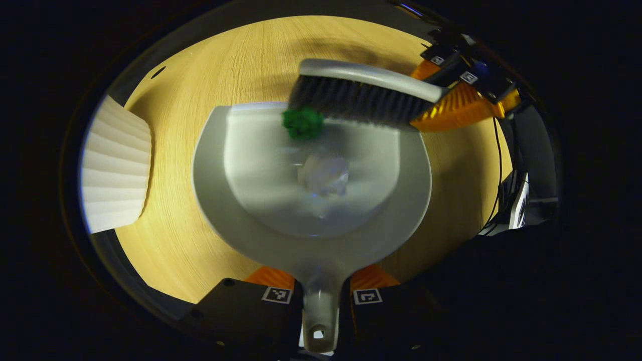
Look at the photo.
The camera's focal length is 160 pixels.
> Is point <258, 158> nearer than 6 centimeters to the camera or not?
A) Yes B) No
B)
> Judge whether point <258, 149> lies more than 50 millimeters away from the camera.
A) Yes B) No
A)
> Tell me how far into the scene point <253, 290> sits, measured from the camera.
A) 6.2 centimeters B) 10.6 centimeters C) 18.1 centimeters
A)
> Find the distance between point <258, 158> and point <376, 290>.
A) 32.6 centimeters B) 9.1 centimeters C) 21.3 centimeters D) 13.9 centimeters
D)
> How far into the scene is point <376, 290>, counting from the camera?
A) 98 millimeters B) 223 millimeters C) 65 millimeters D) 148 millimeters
C)
